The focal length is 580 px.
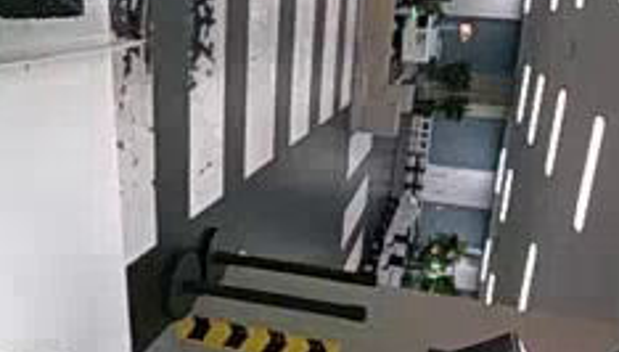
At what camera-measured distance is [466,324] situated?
9.667 feet

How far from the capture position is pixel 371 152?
29.511 ft

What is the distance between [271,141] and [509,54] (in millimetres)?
12412

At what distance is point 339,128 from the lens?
6254mm

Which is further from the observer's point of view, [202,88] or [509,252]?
[509,252]

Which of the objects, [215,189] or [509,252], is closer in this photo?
[215,189]

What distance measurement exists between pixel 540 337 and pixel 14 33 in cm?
287.6

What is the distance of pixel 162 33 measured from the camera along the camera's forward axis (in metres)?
2.28

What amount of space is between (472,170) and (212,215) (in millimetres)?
13463

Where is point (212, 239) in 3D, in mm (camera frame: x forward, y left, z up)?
(3033, 513, -338)

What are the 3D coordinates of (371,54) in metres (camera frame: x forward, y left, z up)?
(6.965, -0.745, 1.466)

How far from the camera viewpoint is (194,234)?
2.83 m

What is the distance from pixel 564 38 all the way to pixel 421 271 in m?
4.80

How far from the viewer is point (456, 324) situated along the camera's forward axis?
294.0cm

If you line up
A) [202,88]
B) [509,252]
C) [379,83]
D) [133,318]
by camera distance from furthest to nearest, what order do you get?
[509,252] > [379,83] > [202,88] > [133,318]

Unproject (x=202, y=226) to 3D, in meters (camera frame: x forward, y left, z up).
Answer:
(2.923, 0.548, -0.258)

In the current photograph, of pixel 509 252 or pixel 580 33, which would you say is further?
pixel 509 252

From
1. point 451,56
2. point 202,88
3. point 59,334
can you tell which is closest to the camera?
point 59,334

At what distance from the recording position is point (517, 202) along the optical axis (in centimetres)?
1100.7

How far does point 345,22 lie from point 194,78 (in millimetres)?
3400

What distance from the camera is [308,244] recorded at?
213.08 inches

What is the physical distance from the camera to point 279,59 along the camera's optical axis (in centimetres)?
382.6

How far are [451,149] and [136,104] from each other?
14.17 m
